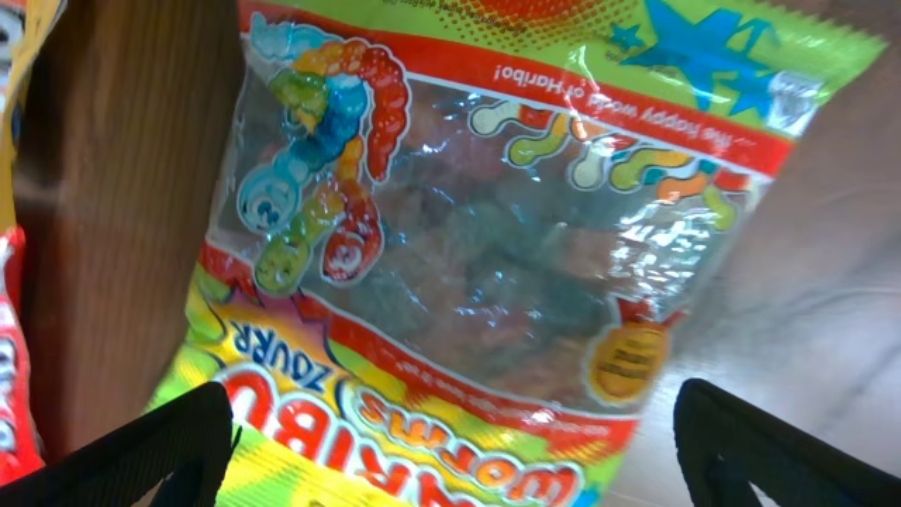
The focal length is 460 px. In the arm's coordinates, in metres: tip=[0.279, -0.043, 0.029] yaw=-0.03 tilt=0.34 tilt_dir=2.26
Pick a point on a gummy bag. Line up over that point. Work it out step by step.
Gummy bag: at (504, 157)
Going straight down, the gripper lands at: (462, 381)
Offset right in the image ≈ 0.008 m
Offset up in the image ≈ 0.053 m
Image right, in the arm's axes = (cos(yaw), sin(yaw)) = (cos(-0.03), sin(-0.03)) = (1.000, -0.030)
Image up, in the arm's axes = (-sin(yaw), cos(yaw)) = (0.030, 1.000)
Move = offset right × image right + offset up × image up = 0.008 × (1.000, -0.030) + 0.053 × (0.030, 1.000) = (0.010, 0.053) m
Goal = tip + move = (0.279, -0.043) + (0.010, 0.053) = (0.289, 0.010) m
Length of the move = √(0.010² + 0.053²) = 0.054 m
Lined up already (within 0.02 m)? 0.054 ≥ 0.02, so no
